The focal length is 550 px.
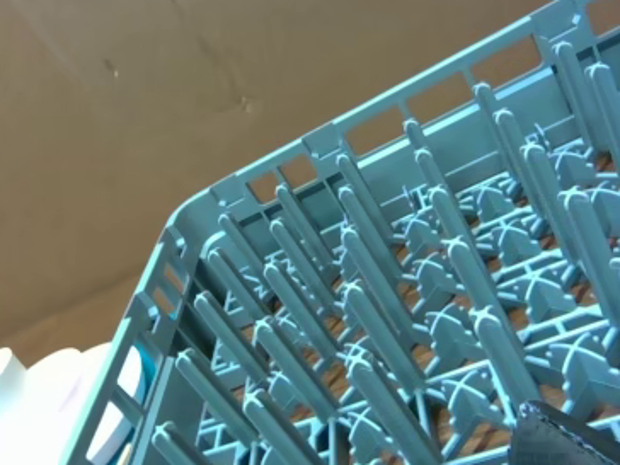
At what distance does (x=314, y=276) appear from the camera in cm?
42.0

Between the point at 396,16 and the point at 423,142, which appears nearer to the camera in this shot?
the point at 423,142

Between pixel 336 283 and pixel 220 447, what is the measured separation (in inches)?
6.51

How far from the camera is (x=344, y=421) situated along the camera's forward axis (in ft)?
1.058

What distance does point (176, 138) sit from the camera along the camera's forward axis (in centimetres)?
61.2

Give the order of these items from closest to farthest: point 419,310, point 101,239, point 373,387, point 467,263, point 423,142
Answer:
point 373,387, point 467,263, point 419,310, point 423,142, point 101,239

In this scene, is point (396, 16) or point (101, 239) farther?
point (101, 239)

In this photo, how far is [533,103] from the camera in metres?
0.389

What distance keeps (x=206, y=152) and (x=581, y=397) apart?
1.490 ft

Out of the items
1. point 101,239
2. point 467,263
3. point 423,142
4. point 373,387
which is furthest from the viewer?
point 101,239

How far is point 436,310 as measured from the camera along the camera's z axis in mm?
370

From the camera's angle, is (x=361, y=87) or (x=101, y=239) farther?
(x=101, y=239)

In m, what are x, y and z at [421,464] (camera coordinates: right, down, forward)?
(0.051, 0.108, 0.266)

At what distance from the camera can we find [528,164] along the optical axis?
32.3 cm

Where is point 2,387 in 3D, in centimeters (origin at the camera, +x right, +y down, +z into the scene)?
(-24.1, 12.2, 40.9)

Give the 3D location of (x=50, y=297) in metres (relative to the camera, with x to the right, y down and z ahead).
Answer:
(-0.370, 0.092, 0.749)

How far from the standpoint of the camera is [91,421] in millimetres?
285

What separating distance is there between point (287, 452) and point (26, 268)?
0.608 metres

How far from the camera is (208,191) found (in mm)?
481

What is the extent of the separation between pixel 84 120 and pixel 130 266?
0.673ft

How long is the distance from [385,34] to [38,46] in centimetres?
36.4

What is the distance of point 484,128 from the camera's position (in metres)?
0.416

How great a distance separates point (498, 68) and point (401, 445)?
337 mm
